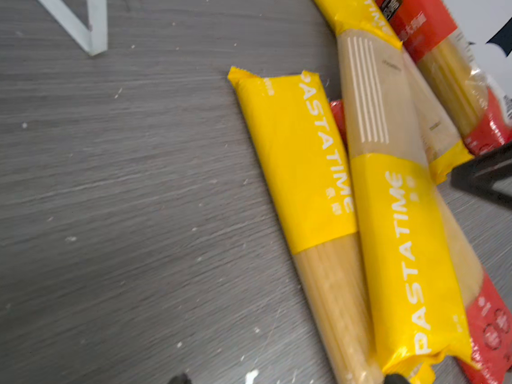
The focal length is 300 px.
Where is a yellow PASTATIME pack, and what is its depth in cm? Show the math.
Pixel: (284, 104)
Opposite edges: (274, 77), (332, 239)
Size in the image = √((332 - 274)² + (239 - 77)²) = 172 px
Actual size ≈ 13.4 cm
Distance from the camera = focal length × actual size / size in the image = 300 × 13.4 / 172 = 23.4 cm
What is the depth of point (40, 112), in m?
0.18
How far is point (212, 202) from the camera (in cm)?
21.7
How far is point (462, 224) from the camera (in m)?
0.36
